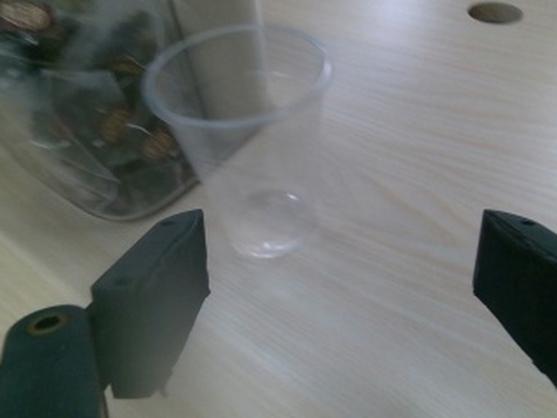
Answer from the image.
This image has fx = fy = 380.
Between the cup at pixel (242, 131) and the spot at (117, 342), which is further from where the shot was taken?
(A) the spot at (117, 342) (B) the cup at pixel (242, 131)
B
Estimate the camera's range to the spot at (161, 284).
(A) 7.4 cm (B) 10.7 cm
A
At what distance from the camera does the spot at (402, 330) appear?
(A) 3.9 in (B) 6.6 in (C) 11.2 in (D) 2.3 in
B
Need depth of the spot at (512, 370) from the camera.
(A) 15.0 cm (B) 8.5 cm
A
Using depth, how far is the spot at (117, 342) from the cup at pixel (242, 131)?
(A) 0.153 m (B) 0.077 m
B
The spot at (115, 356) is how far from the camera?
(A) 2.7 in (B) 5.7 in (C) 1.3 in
A
